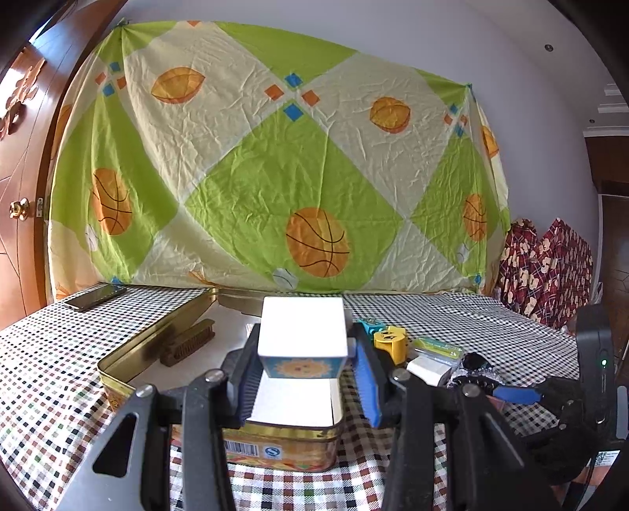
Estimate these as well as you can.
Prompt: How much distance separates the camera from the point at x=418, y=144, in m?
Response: 0.571 m.

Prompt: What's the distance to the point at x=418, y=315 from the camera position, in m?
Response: 0.493 m.

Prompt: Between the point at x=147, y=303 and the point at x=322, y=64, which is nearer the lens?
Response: The point at x=147, y=303.

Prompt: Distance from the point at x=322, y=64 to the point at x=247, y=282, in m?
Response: 0.613 m.

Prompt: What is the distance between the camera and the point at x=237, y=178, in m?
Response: 0.481 m.

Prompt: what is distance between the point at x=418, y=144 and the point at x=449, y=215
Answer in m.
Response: 0.235 m.

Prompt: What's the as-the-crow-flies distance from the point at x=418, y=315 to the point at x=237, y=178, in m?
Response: 0.501 m.

